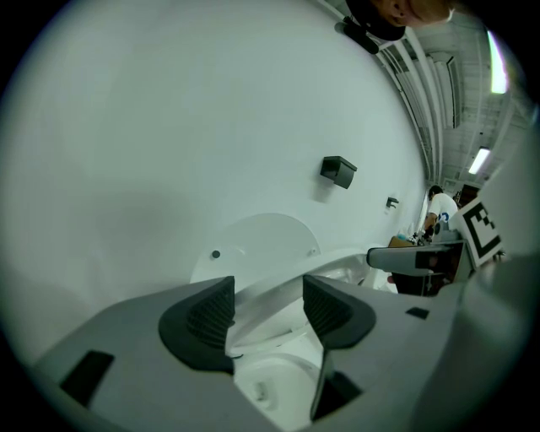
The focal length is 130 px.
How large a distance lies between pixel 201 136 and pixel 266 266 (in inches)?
18.99

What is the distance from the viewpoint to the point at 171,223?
0.43 m

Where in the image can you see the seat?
(337,262)

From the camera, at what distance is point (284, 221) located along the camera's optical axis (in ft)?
0.95

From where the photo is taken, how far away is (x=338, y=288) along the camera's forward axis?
0.07 m

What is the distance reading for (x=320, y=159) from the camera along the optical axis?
606mm

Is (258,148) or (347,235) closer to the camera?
(258,148)

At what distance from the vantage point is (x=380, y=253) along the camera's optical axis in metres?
0.12

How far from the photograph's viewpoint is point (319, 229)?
2.475 feet

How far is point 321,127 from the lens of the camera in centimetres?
55.2

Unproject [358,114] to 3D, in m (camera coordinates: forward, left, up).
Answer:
(0.619, -0.604, 0.681)

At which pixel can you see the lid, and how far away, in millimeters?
(254,240), 263 millimeters

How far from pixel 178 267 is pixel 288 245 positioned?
52.8 cm

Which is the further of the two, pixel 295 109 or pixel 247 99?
pixel 295 109

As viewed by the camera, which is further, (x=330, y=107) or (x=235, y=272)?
(x=330, y=107)

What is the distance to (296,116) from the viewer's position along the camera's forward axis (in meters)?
0.49

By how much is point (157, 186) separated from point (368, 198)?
1351 millimetres

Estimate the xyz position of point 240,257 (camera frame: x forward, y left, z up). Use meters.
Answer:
(0.253, 0.060, -0.090)

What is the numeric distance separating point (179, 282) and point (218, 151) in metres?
0.63
